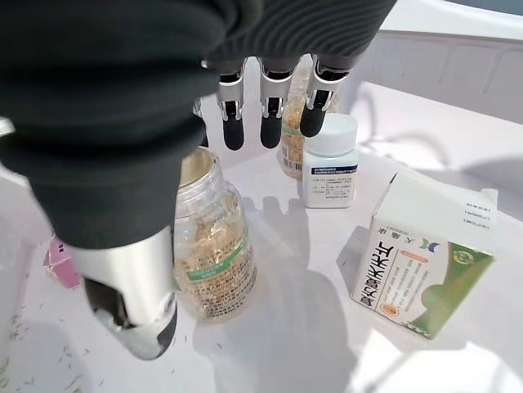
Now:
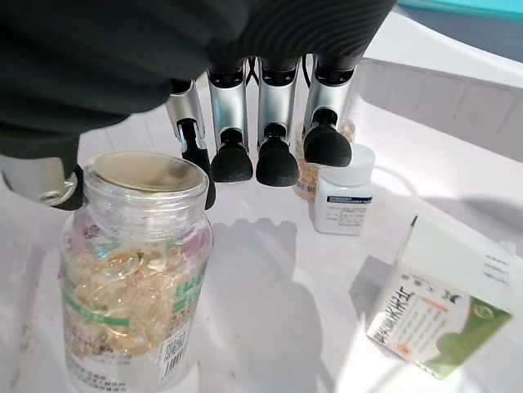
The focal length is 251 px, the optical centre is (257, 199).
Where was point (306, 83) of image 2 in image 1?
hidden
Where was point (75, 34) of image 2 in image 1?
on the gripper
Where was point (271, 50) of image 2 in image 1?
on the gripper
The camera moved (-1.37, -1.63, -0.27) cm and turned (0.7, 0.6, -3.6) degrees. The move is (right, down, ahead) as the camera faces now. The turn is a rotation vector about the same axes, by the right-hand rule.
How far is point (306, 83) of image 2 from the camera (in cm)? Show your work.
In image 1: hidden, so can't triangulate
Estimated depth ≈ 25.9 cm
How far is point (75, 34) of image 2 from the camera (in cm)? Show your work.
In image 1: it moves with the camera, so can't triangulate
Estimated depth ≈ 4.1 cm
